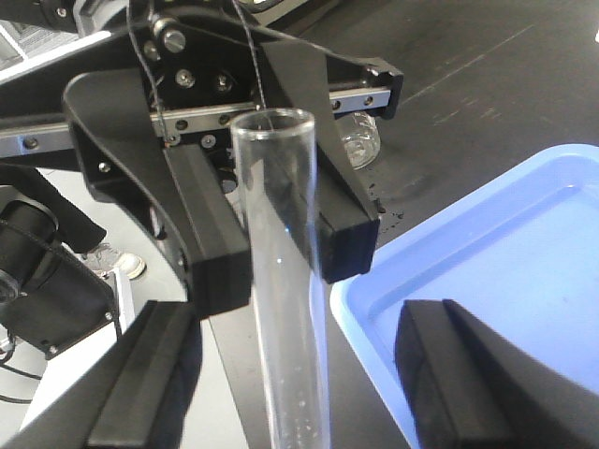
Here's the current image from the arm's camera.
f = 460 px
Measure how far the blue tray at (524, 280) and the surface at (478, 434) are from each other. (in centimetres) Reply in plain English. Measured in 3D, the distance from the blue tray at (524, 280) to the surface at (478, 434) is 32.6 centimetres.
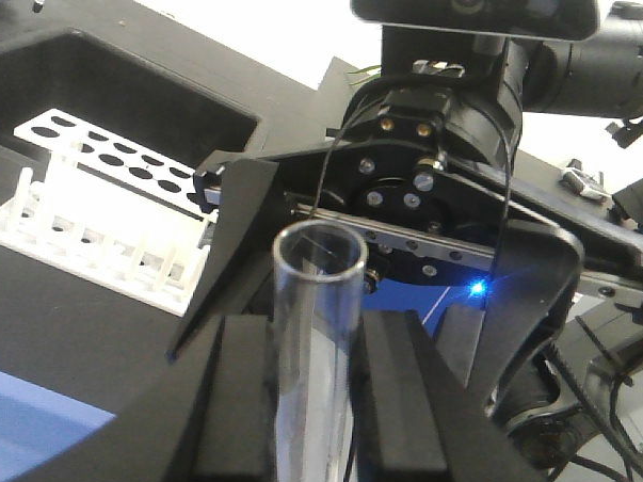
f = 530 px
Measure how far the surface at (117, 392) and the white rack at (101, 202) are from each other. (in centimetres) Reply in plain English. Measured in 3D, the distance from the surface at (117, 392) to the white rack at (101, 202) is 16.9 centimetres.
